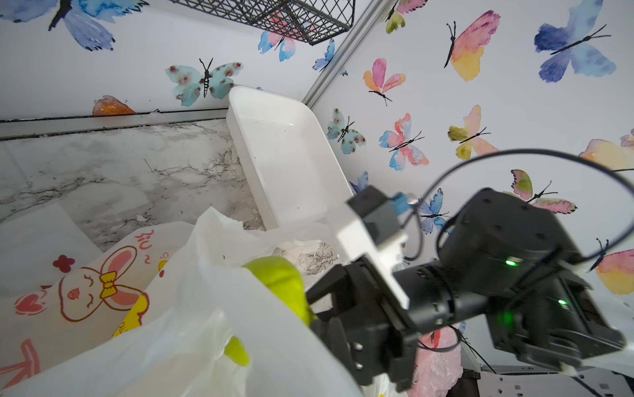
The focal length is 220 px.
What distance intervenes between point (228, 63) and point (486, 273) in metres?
0.514

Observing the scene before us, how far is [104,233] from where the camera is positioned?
0.951 ft

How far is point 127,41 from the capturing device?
12.09 inches

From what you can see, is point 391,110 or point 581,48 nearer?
point 581,48

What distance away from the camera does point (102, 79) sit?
1.062ft

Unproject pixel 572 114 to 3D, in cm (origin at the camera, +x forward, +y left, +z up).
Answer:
(45.4, -51.7, 16.9)

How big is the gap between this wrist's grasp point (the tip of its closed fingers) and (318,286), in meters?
0.108

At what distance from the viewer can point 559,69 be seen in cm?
44.5

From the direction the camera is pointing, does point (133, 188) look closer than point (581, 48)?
Yes

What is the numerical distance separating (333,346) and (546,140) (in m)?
0.662

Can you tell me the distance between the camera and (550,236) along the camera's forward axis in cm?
15.5

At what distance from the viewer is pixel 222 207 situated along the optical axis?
409 mm

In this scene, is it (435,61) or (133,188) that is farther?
(435,61)

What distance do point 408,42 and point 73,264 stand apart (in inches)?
29.63

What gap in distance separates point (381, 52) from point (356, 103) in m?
0.137

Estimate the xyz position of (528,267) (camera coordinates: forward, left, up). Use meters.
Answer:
(0.146, -0.138, -0.040)

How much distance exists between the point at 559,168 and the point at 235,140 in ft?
2.315

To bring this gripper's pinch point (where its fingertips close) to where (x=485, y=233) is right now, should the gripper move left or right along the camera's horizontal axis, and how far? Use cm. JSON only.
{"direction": "right", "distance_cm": 11.3}

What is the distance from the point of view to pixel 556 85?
453 mm

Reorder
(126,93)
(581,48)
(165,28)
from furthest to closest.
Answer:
(581,48), (126,93), (165,28)

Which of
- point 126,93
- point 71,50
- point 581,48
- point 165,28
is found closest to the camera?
point 71,50

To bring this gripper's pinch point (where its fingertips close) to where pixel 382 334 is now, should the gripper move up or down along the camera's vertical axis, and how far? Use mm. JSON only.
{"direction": "down", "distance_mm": 39}

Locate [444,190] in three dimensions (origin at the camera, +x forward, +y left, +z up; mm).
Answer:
(636, -357, 31)

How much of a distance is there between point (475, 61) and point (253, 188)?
1.861 feet

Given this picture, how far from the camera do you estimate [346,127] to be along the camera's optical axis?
29.14 inches

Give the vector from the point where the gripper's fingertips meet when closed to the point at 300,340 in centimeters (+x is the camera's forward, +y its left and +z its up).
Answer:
(0.0, 0.8, -0.5)

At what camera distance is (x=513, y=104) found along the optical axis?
19.63 inches
